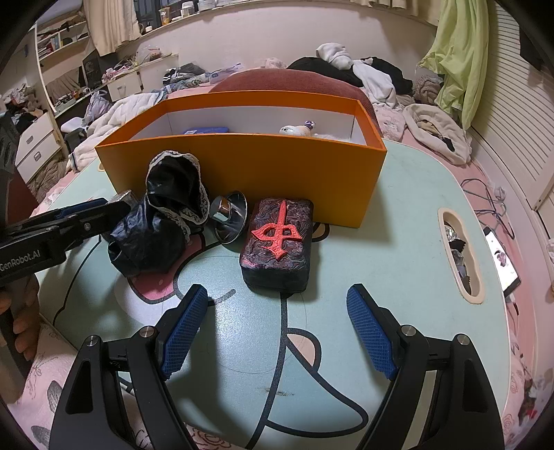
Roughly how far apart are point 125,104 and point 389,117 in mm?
1095

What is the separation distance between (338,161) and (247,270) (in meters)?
0.08

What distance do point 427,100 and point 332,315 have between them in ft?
3.87

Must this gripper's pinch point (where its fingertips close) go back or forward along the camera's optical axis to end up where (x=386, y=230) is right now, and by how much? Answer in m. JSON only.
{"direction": "forward", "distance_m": 0.023}

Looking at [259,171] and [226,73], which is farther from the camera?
[226,73]

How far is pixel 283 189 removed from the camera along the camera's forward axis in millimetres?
137

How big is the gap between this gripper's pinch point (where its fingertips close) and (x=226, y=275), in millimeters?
34

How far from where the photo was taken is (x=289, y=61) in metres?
1.02

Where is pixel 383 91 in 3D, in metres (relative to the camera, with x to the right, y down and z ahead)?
(0.464, -0.604, 0.680)

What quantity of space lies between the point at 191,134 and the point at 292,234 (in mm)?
86

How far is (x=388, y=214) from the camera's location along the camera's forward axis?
6.45 inches

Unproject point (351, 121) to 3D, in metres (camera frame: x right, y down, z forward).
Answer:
(0.082, -0.120, 0.197)

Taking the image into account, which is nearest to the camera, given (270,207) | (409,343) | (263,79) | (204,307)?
(409,343)

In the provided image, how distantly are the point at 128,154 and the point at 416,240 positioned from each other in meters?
0.24

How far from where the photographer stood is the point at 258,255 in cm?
11.0

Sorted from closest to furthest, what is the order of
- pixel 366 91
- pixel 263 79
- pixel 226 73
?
pixel 263 79 < pixel 366 91 < pixel 226 73

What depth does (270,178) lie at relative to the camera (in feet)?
0.43

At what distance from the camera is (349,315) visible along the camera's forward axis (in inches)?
4.40

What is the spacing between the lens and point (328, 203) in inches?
5.53

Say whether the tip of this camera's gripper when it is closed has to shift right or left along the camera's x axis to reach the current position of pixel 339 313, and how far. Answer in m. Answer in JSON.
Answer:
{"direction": "right", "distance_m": 0.036}

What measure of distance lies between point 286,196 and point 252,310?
77 millimetres

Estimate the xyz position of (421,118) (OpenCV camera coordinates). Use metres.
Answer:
(0.577, -0.451, 0.603)

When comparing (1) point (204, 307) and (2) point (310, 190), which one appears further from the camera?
(2) point (310, 190)

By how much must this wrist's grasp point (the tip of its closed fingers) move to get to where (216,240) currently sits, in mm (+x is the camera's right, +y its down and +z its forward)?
(-44, -31, 20)

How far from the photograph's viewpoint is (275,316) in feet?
0.37

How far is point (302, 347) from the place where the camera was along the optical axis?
10.2cm

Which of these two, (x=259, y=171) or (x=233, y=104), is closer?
(x=259, y=171)
